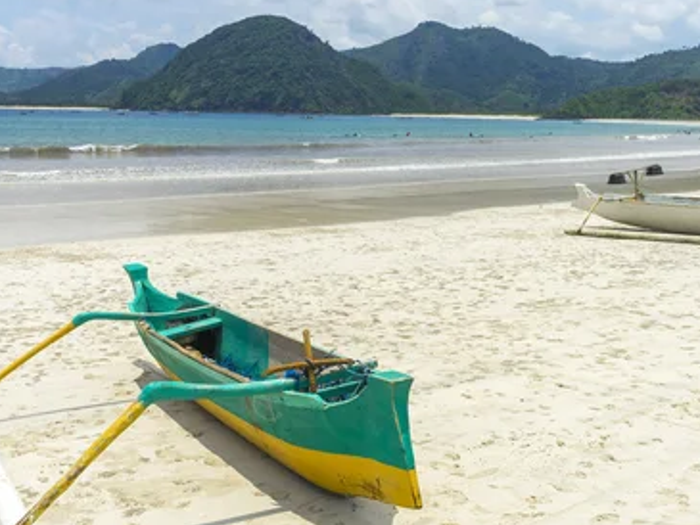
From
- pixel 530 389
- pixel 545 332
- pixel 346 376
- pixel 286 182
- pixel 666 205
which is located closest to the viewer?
pixel 346 376

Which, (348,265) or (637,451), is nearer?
(637,451)

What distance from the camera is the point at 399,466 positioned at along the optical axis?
175 inches

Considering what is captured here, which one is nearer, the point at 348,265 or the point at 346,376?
the point at 346,376

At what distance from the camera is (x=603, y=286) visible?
443 inches

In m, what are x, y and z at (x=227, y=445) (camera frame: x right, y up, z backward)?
(-0.91, -1.36, -6.27)

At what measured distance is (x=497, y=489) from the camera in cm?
533

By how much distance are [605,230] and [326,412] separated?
40.6 ft

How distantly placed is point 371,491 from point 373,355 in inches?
140

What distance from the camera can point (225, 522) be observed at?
200 inches

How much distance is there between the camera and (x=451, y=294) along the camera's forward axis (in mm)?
10948

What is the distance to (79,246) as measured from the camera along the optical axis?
15.0m

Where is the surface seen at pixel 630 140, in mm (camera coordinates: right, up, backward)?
(23368, 10158, -69913)

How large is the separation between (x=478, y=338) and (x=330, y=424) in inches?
168

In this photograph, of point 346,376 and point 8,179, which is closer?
point 346,376

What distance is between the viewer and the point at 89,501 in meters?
5.39

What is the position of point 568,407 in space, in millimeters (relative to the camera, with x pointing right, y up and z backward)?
(1769, -1171, -6719)

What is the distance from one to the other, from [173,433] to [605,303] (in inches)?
232

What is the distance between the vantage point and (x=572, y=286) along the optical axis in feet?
37.1

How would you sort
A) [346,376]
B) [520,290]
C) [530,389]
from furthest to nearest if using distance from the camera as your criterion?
[520,290]
[530,389]
[346,376]

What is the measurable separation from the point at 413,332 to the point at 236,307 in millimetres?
2538

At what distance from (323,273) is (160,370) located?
463cm

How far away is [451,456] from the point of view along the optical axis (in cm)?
587
